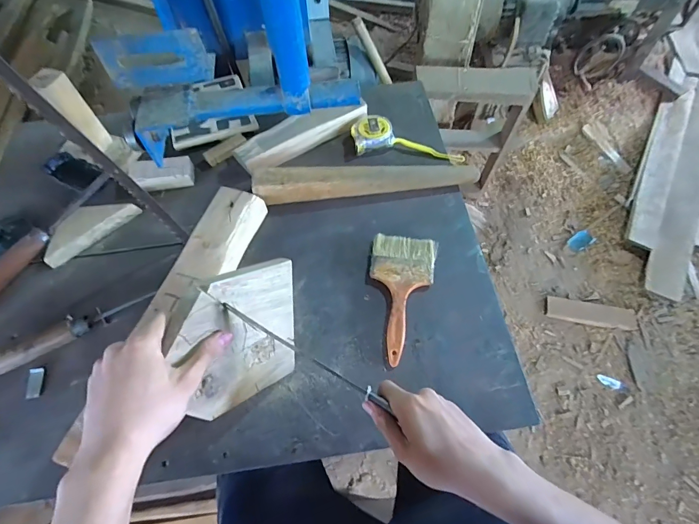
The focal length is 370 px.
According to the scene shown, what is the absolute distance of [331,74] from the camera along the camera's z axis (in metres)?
0.74

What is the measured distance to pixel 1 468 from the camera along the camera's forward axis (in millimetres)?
434

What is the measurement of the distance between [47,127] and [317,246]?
54.6 cm

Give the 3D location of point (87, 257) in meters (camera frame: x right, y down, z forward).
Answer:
(-0.396, -0.007, 0.562)

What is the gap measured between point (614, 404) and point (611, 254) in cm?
59.5

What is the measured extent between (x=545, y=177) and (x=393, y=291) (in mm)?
1412

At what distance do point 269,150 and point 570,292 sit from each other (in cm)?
126.5

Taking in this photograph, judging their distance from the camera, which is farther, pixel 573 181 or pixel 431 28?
pixel 573 181

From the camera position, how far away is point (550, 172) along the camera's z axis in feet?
5.35

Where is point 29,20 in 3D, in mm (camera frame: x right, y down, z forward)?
(-1384, -1045, 1604)

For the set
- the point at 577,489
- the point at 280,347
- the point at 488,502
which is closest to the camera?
the point at 488,502

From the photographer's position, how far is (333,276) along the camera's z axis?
54.5cm

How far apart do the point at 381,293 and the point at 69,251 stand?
463 mm

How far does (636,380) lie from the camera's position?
1216 mm

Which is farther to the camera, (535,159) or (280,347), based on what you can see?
(535,159)

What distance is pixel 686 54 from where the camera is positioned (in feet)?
5.69

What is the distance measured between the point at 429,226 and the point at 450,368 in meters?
0.22

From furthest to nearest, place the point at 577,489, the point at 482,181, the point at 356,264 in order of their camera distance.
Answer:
1. the point at 482,181
2. the point at 577,489
3. the point at 356,264

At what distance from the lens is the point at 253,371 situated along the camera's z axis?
420mm

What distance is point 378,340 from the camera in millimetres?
497

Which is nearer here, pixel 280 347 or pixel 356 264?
pixel 280 347

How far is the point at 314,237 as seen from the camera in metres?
0.57

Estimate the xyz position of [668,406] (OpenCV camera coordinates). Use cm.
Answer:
(99.8, 45.4, 116.3)
